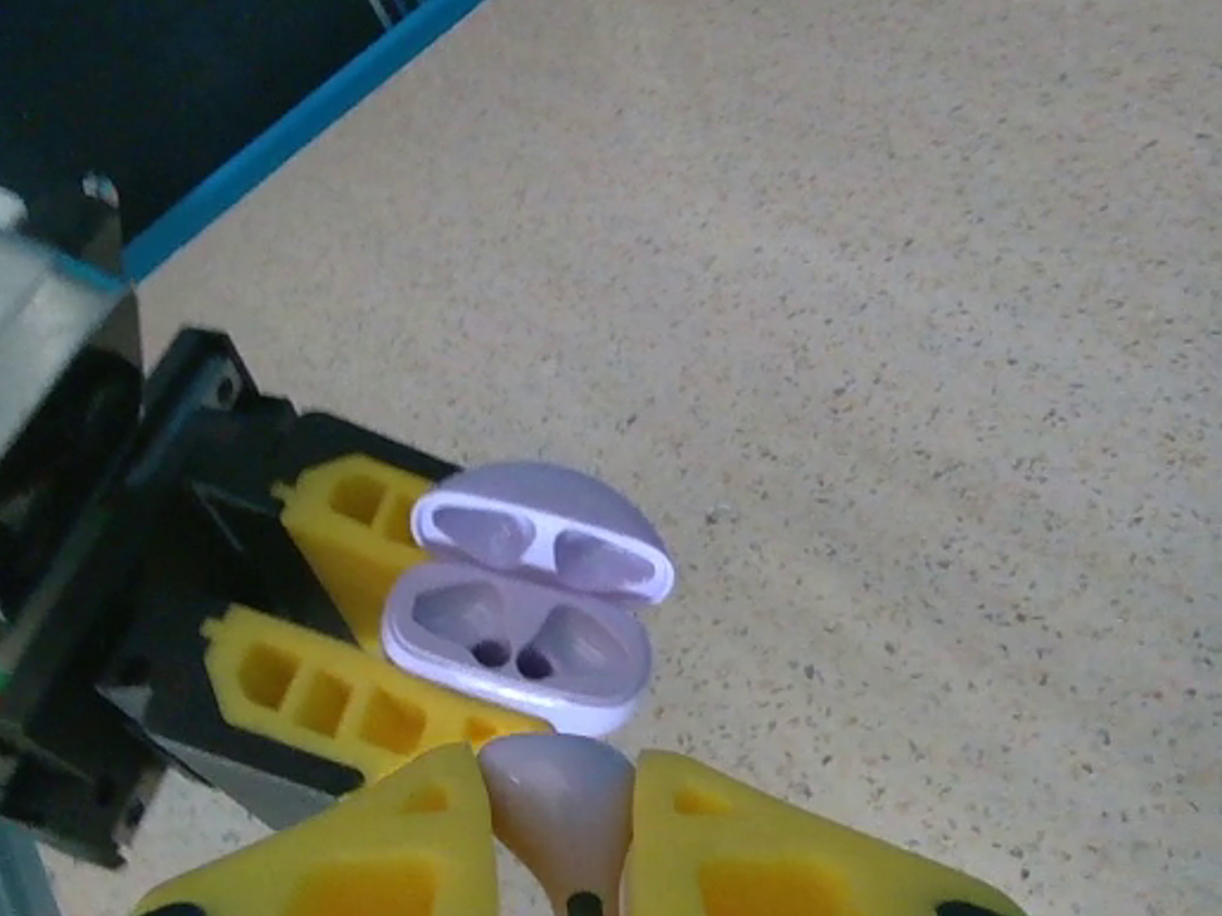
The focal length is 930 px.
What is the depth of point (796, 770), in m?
0.288
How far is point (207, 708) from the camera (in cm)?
15.3
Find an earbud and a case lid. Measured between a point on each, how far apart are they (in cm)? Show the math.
Earbud: pixel (561, 789), depth ≈ 8.5 cm
Case lid: pixel (551, 523), depth ≈ 16.0 cm
Gap across the image ≈ 1.9 cm
Depth gap = 16.0 - 8.5 = 7.5 cm
Distance = sqrt(gap across the image^2 + depth gap^2) = sqrt(1.9^2 + 7.5^2) = 7.7 cm
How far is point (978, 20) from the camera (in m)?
0.472
